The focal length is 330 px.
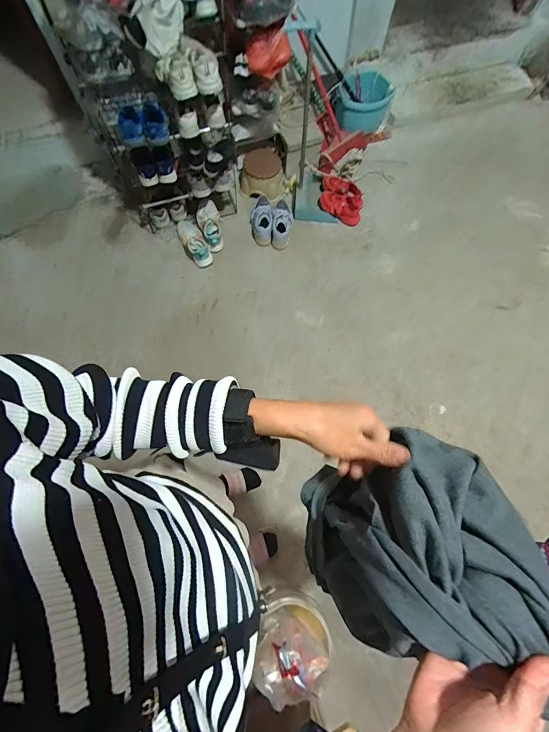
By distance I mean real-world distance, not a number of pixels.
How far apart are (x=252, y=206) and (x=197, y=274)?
1.523 feet

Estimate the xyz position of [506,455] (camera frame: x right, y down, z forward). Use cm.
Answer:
(95.4, 36.7, 134.7)

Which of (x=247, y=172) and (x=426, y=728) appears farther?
(x=247, y=172)

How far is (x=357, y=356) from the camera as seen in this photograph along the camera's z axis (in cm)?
147.1

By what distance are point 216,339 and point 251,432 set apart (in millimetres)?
1253

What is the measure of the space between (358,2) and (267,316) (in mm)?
1607

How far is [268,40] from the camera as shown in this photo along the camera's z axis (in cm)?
126.7

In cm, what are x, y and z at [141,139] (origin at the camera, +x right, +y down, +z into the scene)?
(-53.3, -90.9, 131.3)

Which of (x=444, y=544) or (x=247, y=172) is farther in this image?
(x=247, y=172)

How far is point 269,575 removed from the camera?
46.34 inches

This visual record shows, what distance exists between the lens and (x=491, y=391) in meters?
1.457

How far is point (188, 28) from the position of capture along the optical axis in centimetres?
123.2

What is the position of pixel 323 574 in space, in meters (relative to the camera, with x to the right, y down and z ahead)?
(0.060, 0.257, 0.405)

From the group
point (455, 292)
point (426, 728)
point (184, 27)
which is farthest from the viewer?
point (455, 292)

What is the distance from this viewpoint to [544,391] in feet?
4.820

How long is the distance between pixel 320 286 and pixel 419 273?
49.8cm

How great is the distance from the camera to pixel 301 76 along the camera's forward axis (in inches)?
63.97

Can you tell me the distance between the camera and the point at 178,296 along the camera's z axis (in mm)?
1608

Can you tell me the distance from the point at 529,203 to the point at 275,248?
1480 millimetres

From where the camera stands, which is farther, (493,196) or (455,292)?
(493,196)

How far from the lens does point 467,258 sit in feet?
5.587

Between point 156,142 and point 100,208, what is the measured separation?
70.5 centimetres

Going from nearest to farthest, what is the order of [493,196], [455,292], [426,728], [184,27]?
[426,728] < [184,27] < [455,292] < [493,196]
